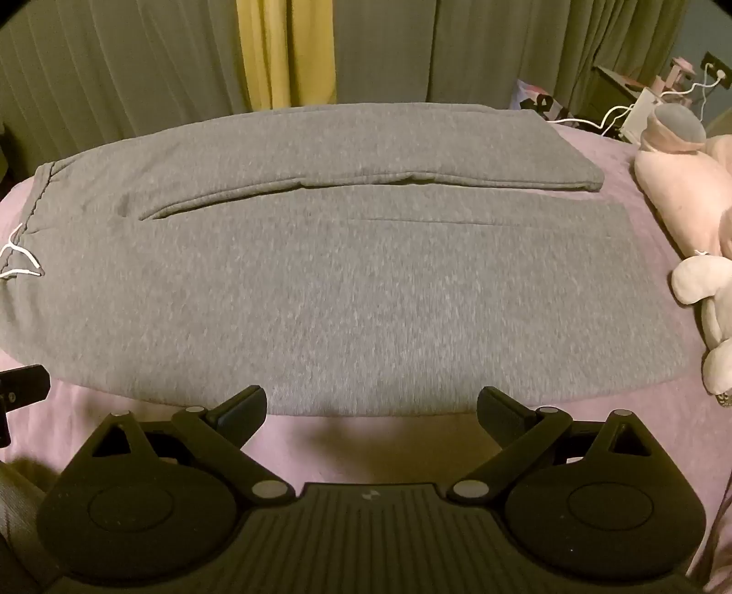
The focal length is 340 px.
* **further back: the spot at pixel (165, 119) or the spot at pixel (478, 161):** spot at pixel (165, 119)
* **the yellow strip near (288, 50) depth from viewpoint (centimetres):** 83.8
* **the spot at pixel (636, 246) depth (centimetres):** 32.8
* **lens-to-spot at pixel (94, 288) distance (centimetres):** 31.0
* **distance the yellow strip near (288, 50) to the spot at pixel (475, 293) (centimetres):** 107.5
